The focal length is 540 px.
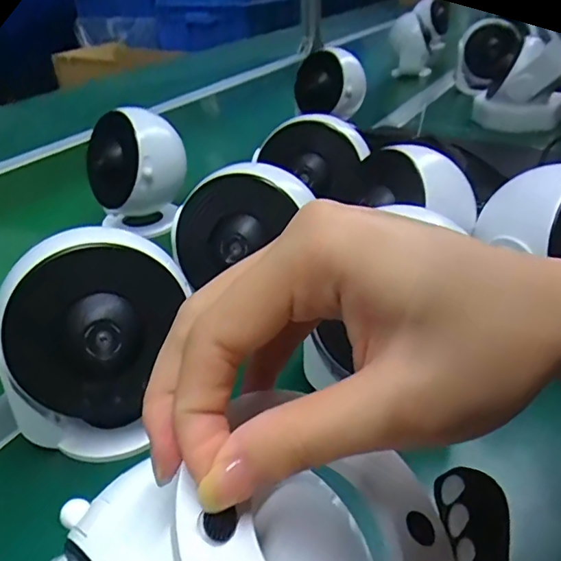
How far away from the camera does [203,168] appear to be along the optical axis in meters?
1.620

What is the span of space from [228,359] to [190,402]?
0.54 inches

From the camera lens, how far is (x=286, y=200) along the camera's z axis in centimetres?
35.2

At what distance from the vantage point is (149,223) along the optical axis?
58.8 centimetres

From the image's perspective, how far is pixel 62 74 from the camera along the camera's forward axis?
1.797 metres

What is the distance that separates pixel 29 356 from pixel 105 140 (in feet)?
1.061

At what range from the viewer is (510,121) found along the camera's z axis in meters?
0.850

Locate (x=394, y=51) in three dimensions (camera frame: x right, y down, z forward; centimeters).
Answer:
(24.1, -48.6, 114.9)

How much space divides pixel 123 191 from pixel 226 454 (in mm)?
454

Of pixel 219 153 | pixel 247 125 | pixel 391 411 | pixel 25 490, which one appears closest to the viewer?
pixel 391 411

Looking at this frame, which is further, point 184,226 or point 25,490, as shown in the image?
point 184,226

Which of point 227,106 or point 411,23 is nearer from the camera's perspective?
point 411,23

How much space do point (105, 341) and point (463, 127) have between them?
684 mm

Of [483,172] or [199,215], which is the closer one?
[199,215]

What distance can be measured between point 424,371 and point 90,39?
2.350 metres

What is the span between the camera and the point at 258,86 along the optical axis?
1.164 meters

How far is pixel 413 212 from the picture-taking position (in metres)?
0.327

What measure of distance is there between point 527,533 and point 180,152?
44.6cm

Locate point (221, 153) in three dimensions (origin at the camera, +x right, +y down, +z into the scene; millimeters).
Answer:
(-162, -350, 1493)

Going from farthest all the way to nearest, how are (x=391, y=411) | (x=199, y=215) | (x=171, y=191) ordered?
1. (x=171, y=191)
2. (x=199, y=215)
3. (x=391, y=411)

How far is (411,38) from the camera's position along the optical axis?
109.1 centimetres

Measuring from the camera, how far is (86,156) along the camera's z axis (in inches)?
22.73

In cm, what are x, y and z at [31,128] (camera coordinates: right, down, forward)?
(-44.2, -27.0, 96.0)
